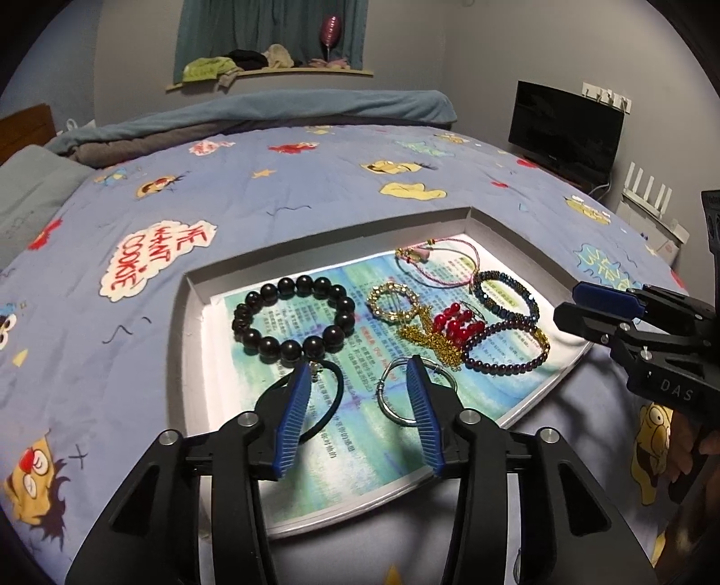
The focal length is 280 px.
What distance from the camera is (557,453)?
0.177 ft

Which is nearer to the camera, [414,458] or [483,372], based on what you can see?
[414,458]

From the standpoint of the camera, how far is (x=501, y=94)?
1.348 m

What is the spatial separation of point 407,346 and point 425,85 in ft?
8.684

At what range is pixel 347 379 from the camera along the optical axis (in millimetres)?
163

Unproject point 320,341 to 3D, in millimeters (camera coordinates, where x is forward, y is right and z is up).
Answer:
(169, -25, -27)

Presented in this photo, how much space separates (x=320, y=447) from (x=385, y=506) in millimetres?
47

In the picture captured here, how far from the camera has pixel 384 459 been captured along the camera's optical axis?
125mm

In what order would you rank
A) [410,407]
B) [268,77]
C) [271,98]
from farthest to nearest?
[268,77]
[271,98]
[410,407]

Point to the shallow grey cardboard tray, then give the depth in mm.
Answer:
[197, 310], 193 mm

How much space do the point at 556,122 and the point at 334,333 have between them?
1.680 meters

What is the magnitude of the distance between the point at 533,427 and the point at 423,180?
0.417 meters

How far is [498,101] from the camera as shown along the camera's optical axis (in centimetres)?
138.4

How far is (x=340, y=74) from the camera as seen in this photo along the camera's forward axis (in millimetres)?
1669

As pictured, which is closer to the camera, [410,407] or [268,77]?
[410,407]

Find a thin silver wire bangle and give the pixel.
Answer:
[386,407]

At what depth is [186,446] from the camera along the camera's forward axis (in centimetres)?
6.5

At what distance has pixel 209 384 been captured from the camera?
153mm

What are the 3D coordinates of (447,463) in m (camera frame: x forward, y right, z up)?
(0.062, 0.023, -0.044)
